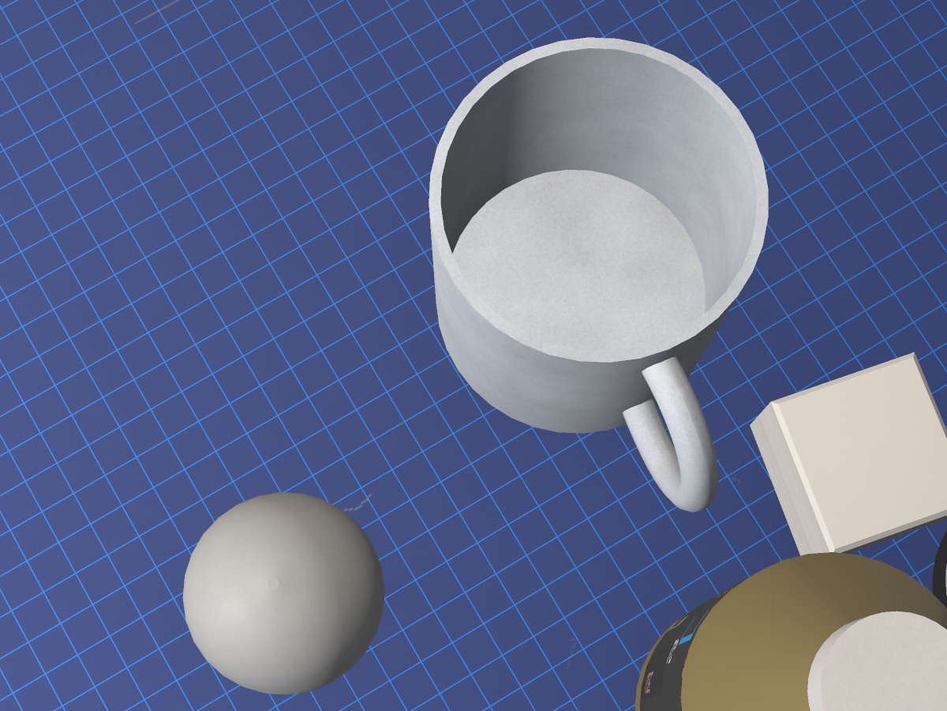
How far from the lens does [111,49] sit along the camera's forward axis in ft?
1.806

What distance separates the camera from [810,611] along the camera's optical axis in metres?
0.359

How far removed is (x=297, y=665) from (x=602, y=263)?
158 mm

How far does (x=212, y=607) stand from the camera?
0.461m

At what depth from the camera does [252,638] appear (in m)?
0.458

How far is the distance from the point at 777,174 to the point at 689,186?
5.1 centimetres

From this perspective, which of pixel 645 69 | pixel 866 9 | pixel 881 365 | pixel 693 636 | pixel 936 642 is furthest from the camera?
pixel 866 9

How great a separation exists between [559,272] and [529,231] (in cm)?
1.6

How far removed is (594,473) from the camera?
0.521 metres

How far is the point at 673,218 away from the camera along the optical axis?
21.04 inches

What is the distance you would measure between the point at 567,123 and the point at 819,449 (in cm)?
11.8

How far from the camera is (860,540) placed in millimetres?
476

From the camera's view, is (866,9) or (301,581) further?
(866,9)

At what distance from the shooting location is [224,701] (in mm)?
505

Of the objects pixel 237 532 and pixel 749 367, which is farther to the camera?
pixel 749 367

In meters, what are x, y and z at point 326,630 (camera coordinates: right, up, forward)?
(-0.040, -0.074, 0.460)

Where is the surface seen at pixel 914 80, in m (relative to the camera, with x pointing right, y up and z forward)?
(0.142, 0.088, 0.549)

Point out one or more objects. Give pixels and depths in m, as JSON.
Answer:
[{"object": "ball", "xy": [283, 593], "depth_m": 0.456}, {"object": "block", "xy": [857, 457], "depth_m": 0.481}]
